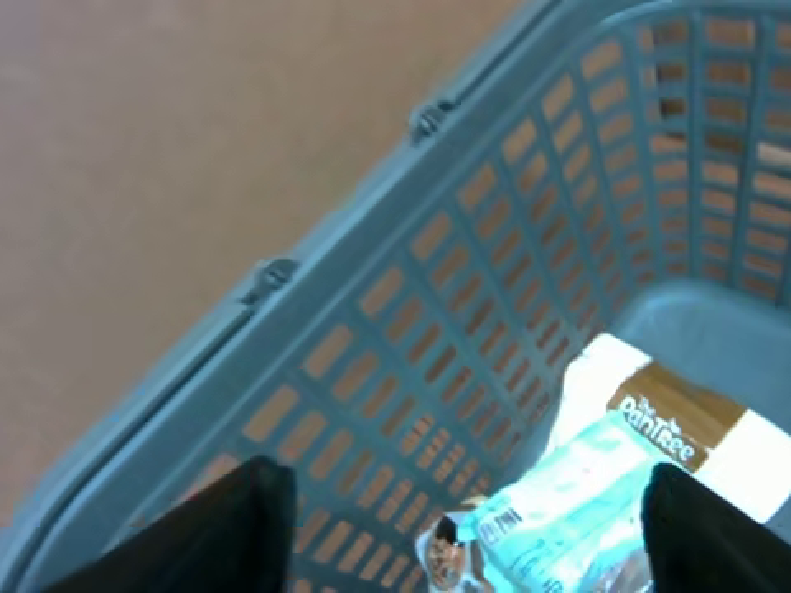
For pointing at the pale green packet seen at (554, 529), the required shift in the wrist image is down.
The distance separating the white barcode label seen at (500, 524) from the fingertips is 23.8 centimetres.
The forward distance from the fingertips along the gripper's pointing direction to the pale green packet seen at (554, 529) is 14.0 centimetres.
The horizontal offset in the image from the tool tip to the pale green packet seen at (554, 529) is 5.2 centimetres right.
